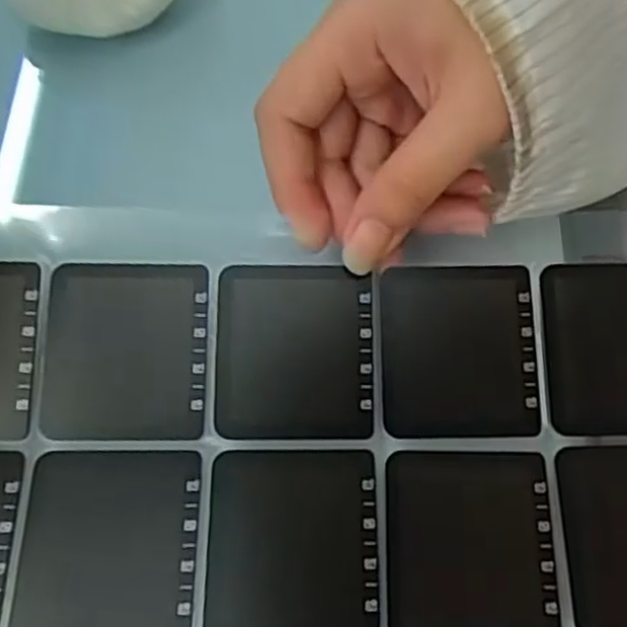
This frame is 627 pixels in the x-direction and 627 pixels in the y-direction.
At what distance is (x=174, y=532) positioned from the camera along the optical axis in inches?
8.75

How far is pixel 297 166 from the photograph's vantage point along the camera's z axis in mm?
235

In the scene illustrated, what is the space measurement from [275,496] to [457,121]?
12.5 centimetres

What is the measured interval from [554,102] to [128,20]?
0.17 m

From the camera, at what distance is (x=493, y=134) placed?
22.0cm

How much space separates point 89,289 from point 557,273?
152 mm

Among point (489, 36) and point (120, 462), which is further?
point (120, 462)

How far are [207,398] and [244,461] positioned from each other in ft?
0.07

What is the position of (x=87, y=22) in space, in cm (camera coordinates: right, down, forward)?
(-8.7, -11.2, 28.9)

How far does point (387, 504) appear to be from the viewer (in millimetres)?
226

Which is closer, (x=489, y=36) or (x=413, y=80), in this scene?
(x=489, y=36)

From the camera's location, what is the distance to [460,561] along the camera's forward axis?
0.720ft

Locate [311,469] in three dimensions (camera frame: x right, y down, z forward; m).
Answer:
(0.000, 0.048, 0.230)

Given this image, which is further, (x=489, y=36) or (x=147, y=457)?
(x=147, y=457)

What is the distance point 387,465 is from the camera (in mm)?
231

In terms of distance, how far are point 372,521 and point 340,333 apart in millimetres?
59

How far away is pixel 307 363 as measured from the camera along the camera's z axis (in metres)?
0.24

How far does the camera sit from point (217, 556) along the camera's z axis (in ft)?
0.72

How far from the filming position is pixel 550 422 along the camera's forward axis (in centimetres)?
23.3

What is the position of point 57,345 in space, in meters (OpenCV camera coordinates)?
(-0.080, 0.010, 0.239)

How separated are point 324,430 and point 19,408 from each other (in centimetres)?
9.4
